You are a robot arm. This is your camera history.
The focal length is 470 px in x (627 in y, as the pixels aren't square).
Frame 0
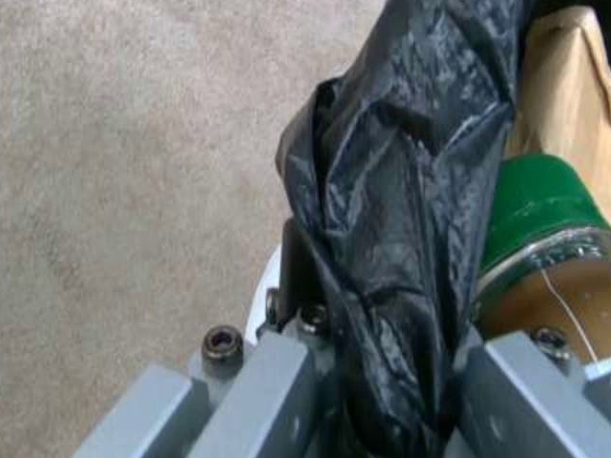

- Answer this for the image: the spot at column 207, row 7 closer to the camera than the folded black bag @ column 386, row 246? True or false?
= False
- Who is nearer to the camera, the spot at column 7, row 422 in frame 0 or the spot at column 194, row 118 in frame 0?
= spot at column 7, row 422 in frame 0
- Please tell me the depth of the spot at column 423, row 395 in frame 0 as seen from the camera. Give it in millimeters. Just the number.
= 91
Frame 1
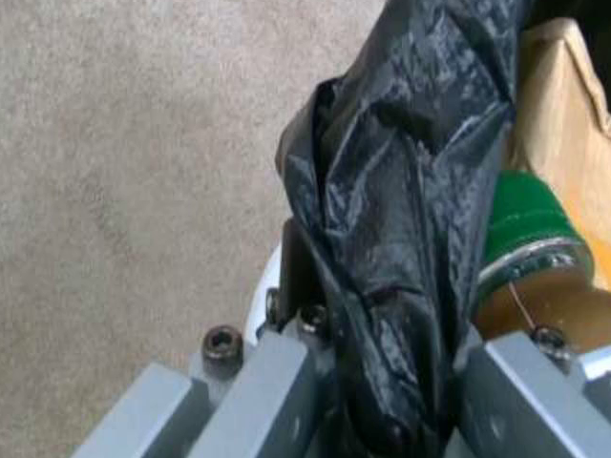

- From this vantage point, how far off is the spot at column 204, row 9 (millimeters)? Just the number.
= 590
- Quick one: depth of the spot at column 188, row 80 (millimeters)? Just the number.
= 553
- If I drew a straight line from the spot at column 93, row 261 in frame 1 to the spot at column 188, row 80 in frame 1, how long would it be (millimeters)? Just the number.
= 197
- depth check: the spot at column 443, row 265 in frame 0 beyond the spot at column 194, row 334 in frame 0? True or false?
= False
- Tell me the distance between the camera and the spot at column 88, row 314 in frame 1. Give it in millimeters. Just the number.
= 439
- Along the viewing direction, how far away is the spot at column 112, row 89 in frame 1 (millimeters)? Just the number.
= 511
